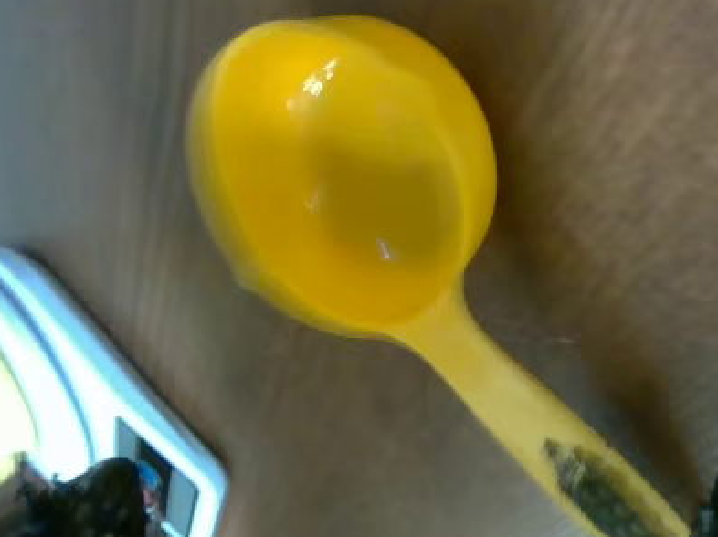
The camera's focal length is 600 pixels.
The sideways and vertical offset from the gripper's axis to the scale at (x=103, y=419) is 165 millimeters to the left and 116 millimeters down.
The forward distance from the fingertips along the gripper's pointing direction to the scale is 166 millimeters.
